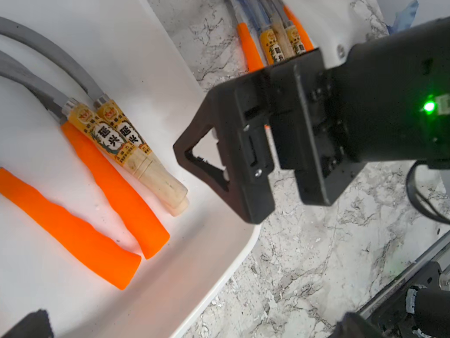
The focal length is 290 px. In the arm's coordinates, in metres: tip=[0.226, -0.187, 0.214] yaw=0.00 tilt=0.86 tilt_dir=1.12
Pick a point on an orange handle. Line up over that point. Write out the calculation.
Orange handle: at (97, 252)
Going straight down, the gripper lands at: (86, 275)
Offset right in the image ≈ 0.005 m
Offset up in the image ≈ 0.019 m
Image right, in the arm's axes = (cos(yaw), sin(yaw)) = (cos(0.00), sin(0.00)) = (1.000, 0.000)
Image up, in the arm's axes = (-sin(yaw), cos(yaw)) = (0.000, 1.000)
Move = offset right × image right + offset up × image up = 0.005 × (1.000, 0.000) + 0.019 × (0.000, 1.000) = (0.005, 0.019) m
New position = tip + move = (0.226, -0.187) + (0.005, 0.019) = (0.231, -0.168) m
Distance to move = √(0.005² + 0.019²) = 0.01965 m
Lined up before the move (within 0.02 m)? 0.01965 < 0.02, so yes
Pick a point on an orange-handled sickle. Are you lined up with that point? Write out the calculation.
Orange-handled sickle: at (248, 46)
Going straight down, the gripper lands at: (86, 275)
Offset right in the image ≈ 0.192 m
Offset up in the image ≈ 0.280 m
Image right, in the arm's axes = (cos(yaw), sin(yaw)) = (cos(0.00), sin(0.00)) = (1.000, 0.000)
Image up, in the arm's axes = (-sin(yaw), cos(yaw)) = (0.000, 1.000)
Move = offset right × image right + offset up × image up = 0.192 × (1.000, 0.000) + 0.280 × (0.000, 1.000) = (0.192, 0.280) m
New position = tip + move = (0.226, -0.187) + (0.192, 0.280) = (0.418, 0.093) m
Distance to move = √(0.192² + 0.280²) = 0.340 m
Lined up (within 0.02 m)? 0.340 ≥ 0.02, so no
